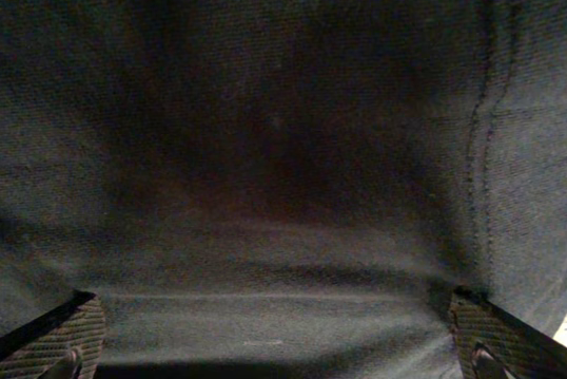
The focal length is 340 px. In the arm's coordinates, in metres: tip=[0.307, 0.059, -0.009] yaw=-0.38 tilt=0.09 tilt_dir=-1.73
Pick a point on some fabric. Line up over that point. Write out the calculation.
Fabric: at (261, 167)
Where the gripper would land: (265, 299)
Offset right in the picture ~ 0.000 m
Offset up in the picture ~ 0.044 m
Picture right, in the arm's axes = (cos(yaw), sin(yaw)) = (cos(-0.38), sin(-0.38)) = (0.929, -0.371)
Picture up, in the arm's axes = (-sin(yaw), cos(yaw)) = (0.371, 0.929)
Move = offset right * picture right + offset up * picture up = 0.000 * (0.929, -0.371) + 0.044 * (0.371, 0.929) = (0.016, 0.041) m
Target = tip + move = (0.307, 0.059) + (0.016, 0.041) = (0.323, 0.100) m
Length of the move = sqrt(0.016**2 + 0.041**2) = 0.044 m
Lined up already (within 0.02 m)? 0.044 >= 0.02, so no
